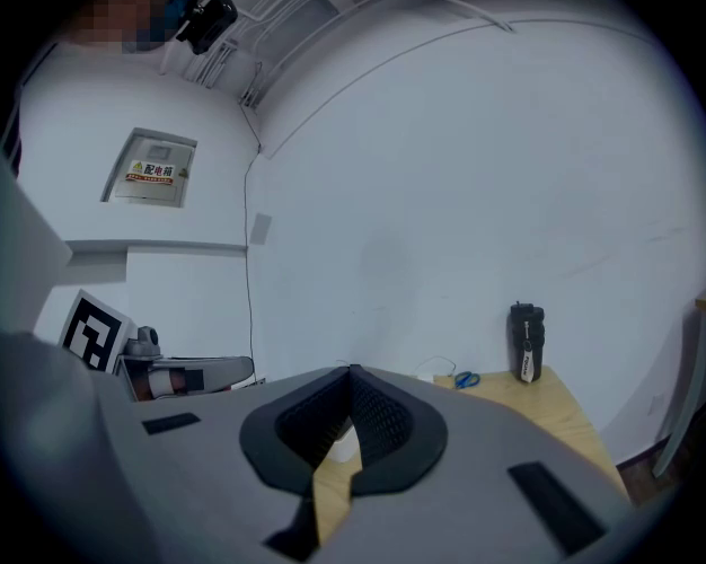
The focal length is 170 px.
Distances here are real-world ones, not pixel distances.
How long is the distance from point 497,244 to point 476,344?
0.287 m

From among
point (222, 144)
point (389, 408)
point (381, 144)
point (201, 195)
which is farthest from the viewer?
point (222, 144)

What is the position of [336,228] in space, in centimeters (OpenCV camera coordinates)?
(-6.6, -21.8, 67.3)

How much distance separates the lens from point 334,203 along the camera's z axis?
67.4cm

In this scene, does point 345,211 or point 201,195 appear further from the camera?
point 201,195

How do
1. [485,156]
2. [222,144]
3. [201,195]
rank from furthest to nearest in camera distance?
1. [222,144]
2. [201,195]
3. [485,156]

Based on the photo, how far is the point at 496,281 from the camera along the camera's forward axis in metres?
0.383

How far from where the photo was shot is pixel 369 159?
22.64 inches

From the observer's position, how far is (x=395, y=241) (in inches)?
21.32

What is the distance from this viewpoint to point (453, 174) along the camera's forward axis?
42.2 cm

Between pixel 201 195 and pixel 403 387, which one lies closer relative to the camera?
pixel 403 387

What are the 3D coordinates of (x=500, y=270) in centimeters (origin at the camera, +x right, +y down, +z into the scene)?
(39.5, -3.2, 37.6)

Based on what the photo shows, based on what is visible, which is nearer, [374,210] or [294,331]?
[374,210]

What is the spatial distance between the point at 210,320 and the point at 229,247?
41.7cm

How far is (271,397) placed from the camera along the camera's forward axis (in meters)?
0.063

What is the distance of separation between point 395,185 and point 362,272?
1.067ft

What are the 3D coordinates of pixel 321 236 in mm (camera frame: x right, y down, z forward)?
(-134, -197, 716)

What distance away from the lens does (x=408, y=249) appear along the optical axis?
518 millimetres

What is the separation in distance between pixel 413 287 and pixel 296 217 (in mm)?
661

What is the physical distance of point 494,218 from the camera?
0.375 metres

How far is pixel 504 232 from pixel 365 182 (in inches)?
19.29

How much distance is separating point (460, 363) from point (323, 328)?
546 millimetres

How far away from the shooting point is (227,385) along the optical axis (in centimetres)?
12.7
